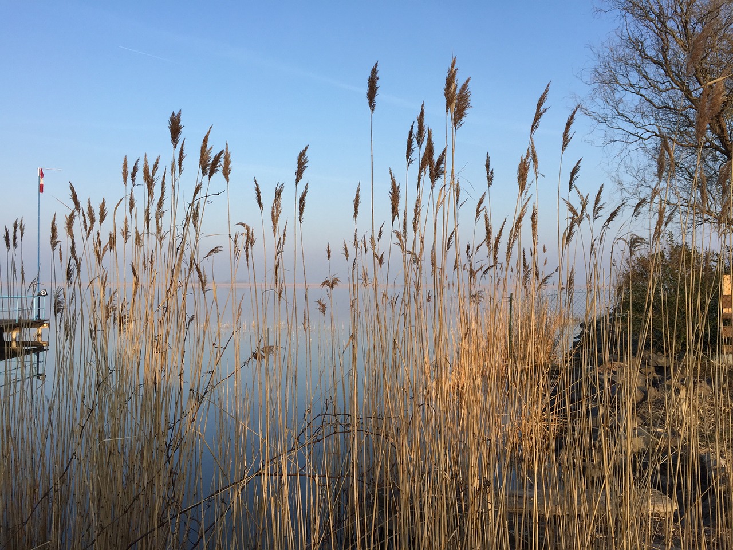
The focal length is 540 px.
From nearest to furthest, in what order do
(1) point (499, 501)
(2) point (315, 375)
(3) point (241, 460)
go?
1. (1) point (499, 501)
2. (3) point (241, 460)
3. (2) point (315, 375)

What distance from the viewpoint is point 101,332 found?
83.3 inches

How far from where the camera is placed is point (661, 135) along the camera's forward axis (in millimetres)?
1728

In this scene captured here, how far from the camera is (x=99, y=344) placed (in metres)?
2.19

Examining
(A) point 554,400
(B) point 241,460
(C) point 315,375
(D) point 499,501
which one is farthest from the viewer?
(C) point 315,375

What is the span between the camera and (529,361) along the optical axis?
6.41 ft

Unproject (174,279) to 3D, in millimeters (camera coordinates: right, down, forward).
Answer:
(-666, 15, 1870)

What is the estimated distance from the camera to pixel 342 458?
264 centimetres

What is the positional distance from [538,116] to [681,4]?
936cm

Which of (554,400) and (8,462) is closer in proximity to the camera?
(8,462)

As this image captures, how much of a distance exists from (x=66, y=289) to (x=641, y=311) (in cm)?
587

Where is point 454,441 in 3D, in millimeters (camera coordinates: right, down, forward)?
(315, 591, 1918)

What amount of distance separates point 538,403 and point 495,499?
44 centimetres

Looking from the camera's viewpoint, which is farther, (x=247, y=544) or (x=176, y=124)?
(x=247, y=544)

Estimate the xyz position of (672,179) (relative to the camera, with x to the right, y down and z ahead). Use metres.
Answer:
(1.03, -0.32, 1.82)

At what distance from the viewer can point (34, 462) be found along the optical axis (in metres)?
2.35

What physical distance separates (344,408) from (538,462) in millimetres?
1137

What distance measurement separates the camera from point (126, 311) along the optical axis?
2221 mm

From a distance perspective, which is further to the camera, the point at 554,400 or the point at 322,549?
the point at 554,400

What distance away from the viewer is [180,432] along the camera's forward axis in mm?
1922

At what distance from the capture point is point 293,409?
198 cm

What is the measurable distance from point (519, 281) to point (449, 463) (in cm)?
126

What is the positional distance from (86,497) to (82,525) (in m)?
0.15
